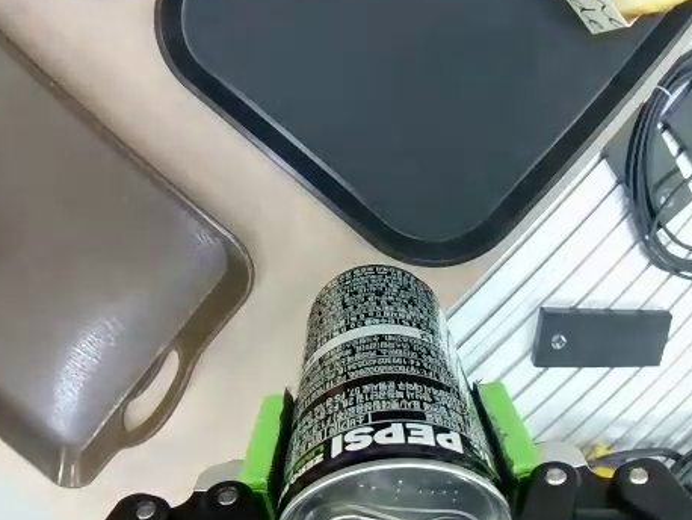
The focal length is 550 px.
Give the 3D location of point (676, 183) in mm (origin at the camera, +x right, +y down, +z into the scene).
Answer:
(283, -65, 409)

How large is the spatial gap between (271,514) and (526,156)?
0.928 ft

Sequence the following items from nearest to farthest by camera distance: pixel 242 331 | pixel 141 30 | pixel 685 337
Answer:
pixel 141 30 < pixel 242 331 < pixel 685 337

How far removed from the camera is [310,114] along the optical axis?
31.1cm

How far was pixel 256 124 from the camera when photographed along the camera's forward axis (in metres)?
0.309

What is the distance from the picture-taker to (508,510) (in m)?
0.098

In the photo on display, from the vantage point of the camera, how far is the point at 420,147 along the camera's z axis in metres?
0.322

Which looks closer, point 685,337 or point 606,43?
point 606,43

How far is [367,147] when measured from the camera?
1.048 ft

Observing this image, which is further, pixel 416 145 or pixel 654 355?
pixel 654 355

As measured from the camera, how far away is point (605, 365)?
489 mm

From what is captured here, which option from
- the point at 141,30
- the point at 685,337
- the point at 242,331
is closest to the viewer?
the point at 141,30

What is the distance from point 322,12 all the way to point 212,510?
27.4 centimetres

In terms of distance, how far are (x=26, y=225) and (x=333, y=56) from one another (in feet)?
0.735

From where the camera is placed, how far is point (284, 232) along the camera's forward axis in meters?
0.339

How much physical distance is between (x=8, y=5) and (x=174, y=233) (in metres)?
0.190

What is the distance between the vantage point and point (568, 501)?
89 mm

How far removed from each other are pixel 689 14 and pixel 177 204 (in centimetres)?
34.0

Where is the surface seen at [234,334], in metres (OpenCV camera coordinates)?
(-0.074, 0.050, 0.359)

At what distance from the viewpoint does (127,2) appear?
28.7cm

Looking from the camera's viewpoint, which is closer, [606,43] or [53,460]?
[606,43]

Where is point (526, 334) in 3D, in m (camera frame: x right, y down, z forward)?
(0.170, 0.070, 0.495)

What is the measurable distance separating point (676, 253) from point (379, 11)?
1.136 ft
